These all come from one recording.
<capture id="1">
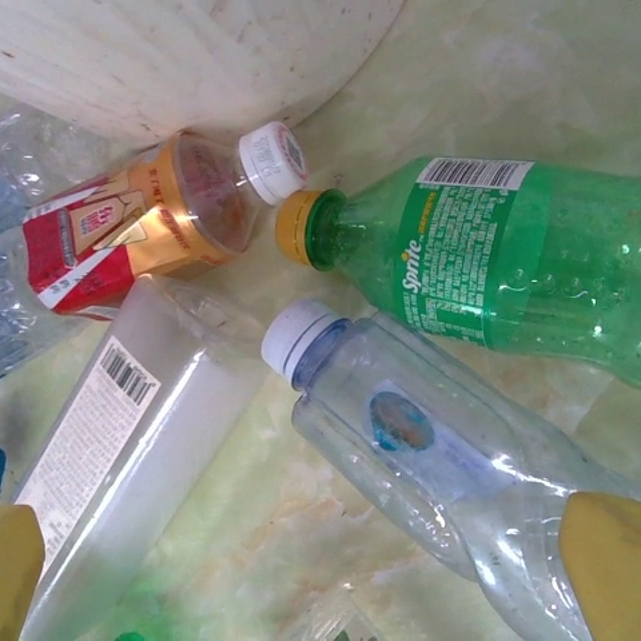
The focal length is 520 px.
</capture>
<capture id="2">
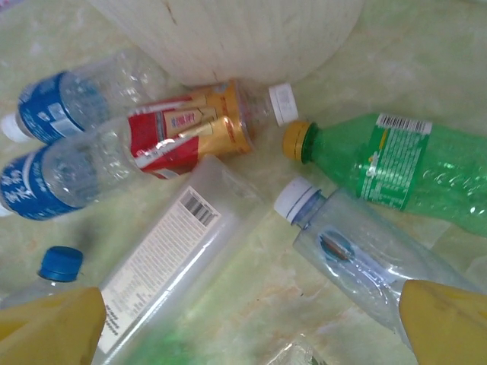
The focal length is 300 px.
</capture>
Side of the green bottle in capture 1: right.
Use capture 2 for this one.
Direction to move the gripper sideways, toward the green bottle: right.
